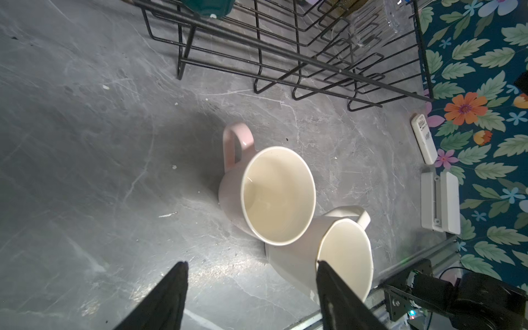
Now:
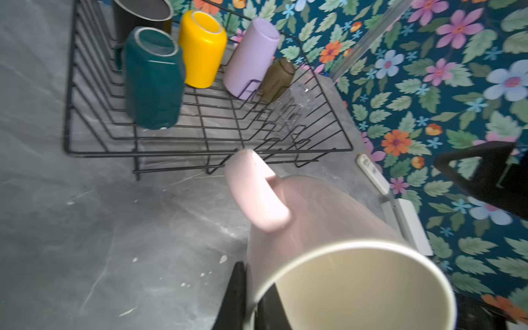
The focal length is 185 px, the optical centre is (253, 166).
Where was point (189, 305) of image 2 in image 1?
[224, 222]
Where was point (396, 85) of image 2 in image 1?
[502, 30]
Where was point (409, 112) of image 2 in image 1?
[502, 72]
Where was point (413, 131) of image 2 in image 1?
[495, 98]
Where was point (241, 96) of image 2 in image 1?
[307, 0]
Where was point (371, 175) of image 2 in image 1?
[423, 140]
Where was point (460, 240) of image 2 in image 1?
[492, 227]
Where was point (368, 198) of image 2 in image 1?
[411, 164]
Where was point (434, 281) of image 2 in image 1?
moved
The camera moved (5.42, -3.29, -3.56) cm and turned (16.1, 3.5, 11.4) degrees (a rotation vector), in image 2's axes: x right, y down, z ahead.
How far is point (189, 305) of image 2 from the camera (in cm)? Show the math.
Same point in image 1: (224, 222)
Lens distortion: small, but non-square pixels can throw off triangulation
Depth by eye ~ 24.6 cm
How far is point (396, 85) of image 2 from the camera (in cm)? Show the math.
Same point in image 1: (502, 30)
Lens distortion: small, but non-square pixels can throw off triangulation
Depth by eye ~ 65.3 cm
